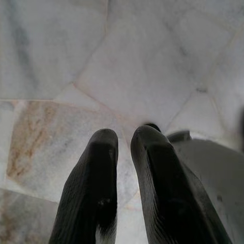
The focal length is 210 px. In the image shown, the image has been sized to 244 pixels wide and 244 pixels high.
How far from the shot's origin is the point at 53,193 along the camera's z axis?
2.283ft

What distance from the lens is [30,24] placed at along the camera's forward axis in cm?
64.5

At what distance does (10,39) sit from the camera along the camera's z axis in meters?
0.651

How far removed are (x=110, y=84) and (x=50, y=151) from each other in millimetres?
298

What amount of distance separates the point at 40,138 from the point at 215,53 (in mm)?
609

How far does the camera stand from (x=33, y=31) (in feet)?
2.121

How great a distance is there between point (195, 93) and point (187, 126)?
0.104 meters

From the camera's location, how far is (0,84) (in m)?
0.663

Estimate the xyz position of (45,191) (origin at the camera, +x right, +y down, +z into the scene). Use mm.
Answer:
(-263, 239, 695)

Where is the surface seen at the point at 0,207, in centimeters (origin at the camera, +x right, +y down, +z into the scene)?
(-43.0, 30.1, 70.3)

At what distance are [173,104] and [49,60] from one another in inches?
16.45

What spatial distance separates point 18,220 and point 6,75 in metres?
0.503

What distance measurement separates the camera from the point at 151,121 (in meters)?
0.653

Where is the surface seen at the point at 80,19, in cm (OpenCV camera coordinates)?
(-12.8, -32.2, 63.7)

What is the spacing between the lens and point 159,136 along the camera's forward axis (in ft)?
0.274

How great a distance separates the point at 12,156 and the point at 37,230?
0.275m

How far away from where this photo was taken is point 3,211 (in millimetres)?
704

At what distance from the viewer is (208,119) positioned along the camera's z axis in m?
0.649
